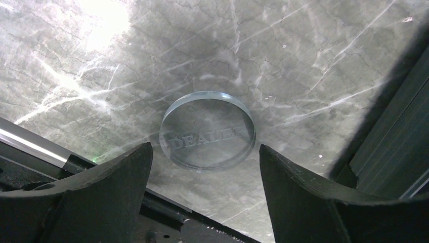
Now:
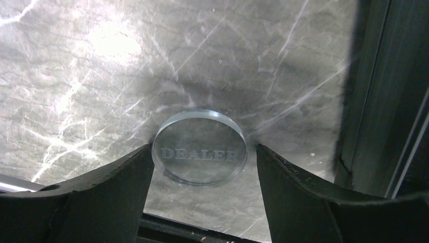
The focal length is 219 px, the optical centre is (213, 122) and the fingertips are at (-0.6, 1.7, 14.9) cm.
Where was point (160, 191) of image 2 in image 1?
[164, 163]
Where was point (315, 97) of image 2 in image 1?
[347, 104]
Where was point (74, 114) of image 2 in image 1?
[106, 56]
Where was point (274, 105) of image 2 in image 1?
[311, 102]
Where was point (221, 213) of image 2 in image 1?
[215, 197]
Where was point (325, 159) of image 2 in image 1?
[328, 163]
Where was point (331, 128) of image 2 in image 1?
[345, 136]
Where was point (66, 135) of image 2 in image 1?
[85, 78]
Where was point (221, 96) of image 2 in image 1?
[269, 81]
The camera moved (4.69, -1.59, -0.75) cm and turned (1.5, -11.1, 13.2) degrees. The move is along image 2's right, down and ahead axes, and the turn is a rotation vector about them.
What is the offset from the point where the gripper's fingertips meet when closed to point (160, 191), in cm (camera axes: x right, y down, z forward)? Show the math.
Same point in image 1: (164, 163)
Lens distortion: small
Without the rotation = (164, 163) rotated by (-1.5, 11.1, -13.2) degrees = (218, 173)
Parallax in x = 218 − 160 = 58 px
Pixels from centre = 218 − 213 = 5 px
Depth = (focal length × move right − pixels from centre × move ahead) ÷ parallax = (219 × 4.69 − 5 × (-0.75)) ÷ 58 = (1027.11 − (-3.75)) ÷ 58 = 1030.86 ÷ 58 = 17.8 cm
Right of the camera = (x − centre x) × depth ÷ focal length = (160 − 213) × 17.8 ÷ 219 = -4.3 cm
Down from the camera = (y − centre y) × depth ÷ focal length = (191 − 122) × 17.8 ÷ 219 = 5.6 cm
From the fingertips = (right, down, depth) − fingertips = (-4.3, 5.6, 17.8) − (-0.6, 1.7, 14.9) = (-3.7, 3.9, 2.9) cm
Would the fingertips close on that exact spot? no
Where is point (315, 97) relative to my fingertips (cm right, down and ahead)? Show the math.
Same point in image 1: (347, 104)
Lens distortion: small
Without the rotation = (347, 104) rotated by (-1.5, 11.1, -13.2) degrees = (404, 67)
Parallax in x = 404 − 315 = 89 px
Pixels from centre = 404 − 213 = 191 px
Depth = (focal length × move right − pixels from centre × move ahead) ÷ parallax = (219 × 4.69 − 191 × (-0.75)) ÷ 89 = (1027.11 − (-143.25)) ÷ 89 = 1170.36 ÷ 89 = 13.2 cm
Right of the camera = (x − centre x) × depth ÷ focal length = (315 − 213) × 13.2 ÷ 219 = 6.1 cm
Down from the camera = (y − centre y) × depth ÷ focal length = (97 − 122) × 13.2 ÷ 219 = -1.5 cm
From the fingertips = (right, down, depth) − fingertips = (6.1, -1.5, 13.2) − (-0.6, 1.7, 14.9) = (6.7, -3.2, -1.7) cm
Would the fingertips close on that exact spot? no
